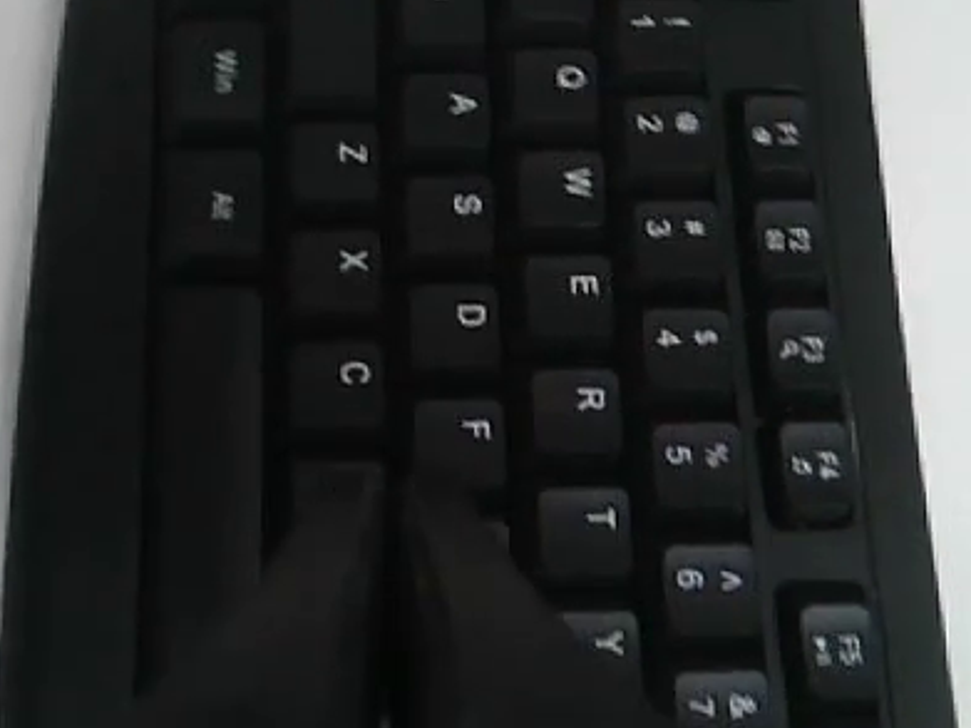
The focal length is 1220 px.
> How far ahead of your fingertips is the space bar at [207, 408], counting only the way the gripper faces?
7.2 cm
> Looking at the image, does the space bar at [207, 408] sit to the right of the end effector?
no
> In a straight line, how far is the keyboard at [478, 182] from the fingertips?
9.9 cm
